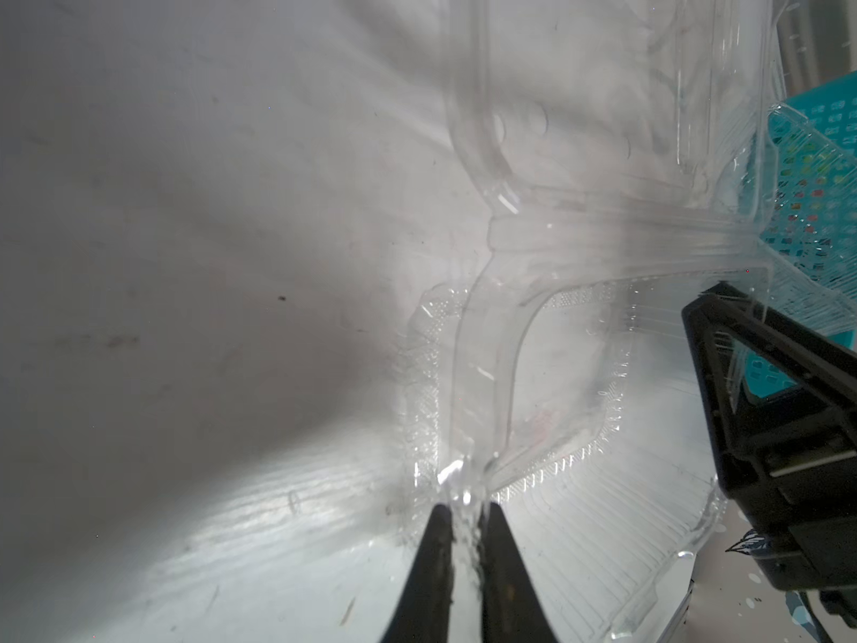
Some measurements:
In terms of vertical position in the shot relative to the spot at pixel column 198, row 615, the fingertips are further up.
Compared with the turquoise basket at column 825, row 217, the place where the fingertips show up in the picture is lower.
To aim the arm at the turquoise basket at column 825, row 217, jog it 32.4 cm to the right and 1.4 cm up.
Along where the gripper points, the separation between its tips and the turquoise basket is 26.2 cm.
